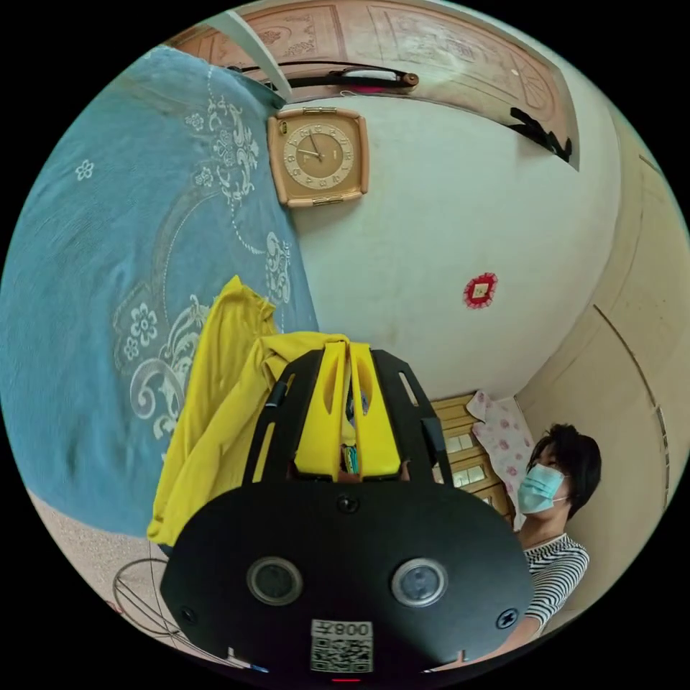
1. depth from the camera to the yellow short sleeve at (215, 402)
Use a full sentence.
From the viewpoint of this photo, the yellow short sleeve at (215, 402) is 9.8 inches away.
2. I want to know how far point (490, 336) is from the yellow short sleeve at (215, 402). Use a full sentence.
A straight line from point (490, 336) to the yellow short sleeve at (215, 402) would be 76.2 inches long.
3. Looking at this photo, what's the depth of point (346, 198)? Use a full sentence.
Looking through the camera, point (346, 198) is about 27.4 inches away.
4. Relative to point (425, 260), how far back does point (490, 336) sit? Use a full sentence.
Point (490, 336) is more remote from the camera than point (425, 260) by 19.1 inches.
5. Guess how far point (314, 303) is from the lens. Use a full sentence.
Relative to the camera, point (314, 303) sits at a depth of 46.8 inches.
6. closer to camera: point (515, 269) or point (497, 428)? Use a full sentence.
Of the two, point (515, 269) and point (497, 428), the one nearest the camera is point (515, 269).
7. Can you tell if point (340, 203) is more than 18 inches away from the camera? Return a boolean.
true
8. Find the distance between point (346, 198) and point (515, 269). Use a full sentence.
Measured in 3D, the distance from point (346, 198) to point (515, 269) is 48.4 inches.
